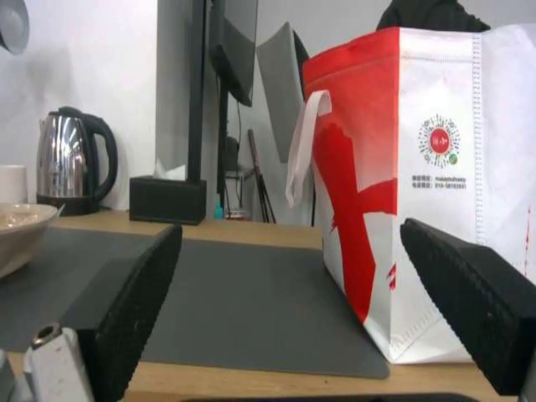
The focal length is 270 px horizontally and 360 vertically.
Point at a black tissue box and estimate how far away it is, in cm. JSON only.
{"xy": [170, 201], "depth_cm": 79.3}
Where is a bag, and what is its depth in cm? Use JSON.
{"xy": [416, 124], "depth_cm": 29.9}
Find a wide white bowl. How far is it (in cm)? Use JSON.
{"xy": [25, 242], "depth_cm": 38.8}
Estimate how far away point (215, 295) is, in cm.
42.5
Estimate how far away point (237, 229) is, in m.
0.821
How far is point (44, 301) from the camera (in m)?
0.366
